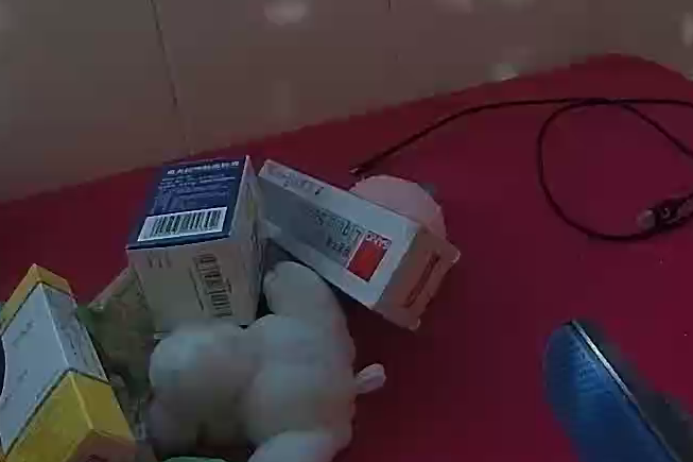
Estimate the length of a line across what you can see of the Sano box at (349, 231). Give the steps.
Real span ≈ 4.3 cm
Edges: (323, 278), (367, 200)
Apparent span = √((367 − 323)² + (278 − 200)²) = 90 px
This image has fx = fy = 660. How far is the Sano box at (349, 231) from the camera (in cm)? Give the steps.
Distance = focal length × real span ÷ apparent span = 660 × 4.3 ÷ 90 = 31.5 cm
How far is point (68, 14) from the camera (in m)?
0.509
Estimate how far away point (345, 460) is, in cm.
26.2
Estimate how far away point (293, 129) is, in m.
0.581
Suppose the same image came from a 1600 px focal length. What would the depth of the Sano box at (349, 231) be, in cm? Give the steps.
Distance = focal length × real span ÷ apparent span = 1600 × 4.3 ÷ 90 = 76.4 cm
